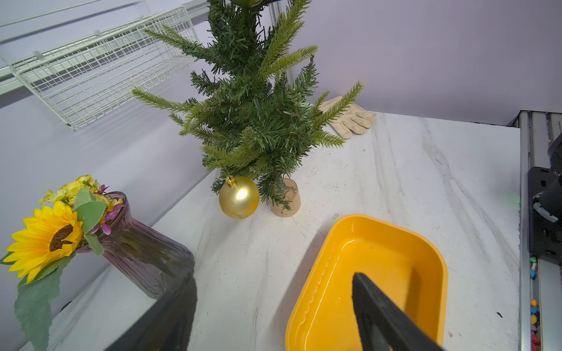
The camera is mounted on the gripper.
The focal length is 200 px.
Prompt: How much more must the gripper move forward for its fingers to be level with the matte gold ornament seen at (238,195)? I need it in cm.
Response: 16.0

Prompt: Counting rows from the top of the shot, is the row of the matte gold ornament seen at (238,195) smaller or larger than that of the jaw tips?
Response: smaller

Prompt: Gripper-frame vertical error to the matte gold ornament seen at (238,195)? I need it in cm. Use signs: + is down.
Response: 5.6

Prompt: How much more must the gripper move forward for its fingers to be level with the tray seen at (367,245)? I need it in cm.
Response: 21.6

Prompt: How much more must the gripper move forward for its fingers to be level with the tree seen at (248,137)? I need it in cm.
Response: 18.7

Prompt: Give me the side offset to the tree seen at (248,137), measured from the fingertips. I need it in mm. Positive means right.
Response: -36

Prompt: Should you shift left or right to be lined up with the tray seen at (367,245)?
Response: right

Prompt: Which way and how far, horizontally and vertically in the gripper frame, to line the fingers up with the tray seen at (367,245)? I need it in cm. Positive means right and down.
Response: (17.5, 19.8)

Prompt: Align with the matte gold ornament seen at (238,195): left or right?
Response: left

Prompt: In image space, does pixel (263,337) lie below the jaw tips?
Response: yes

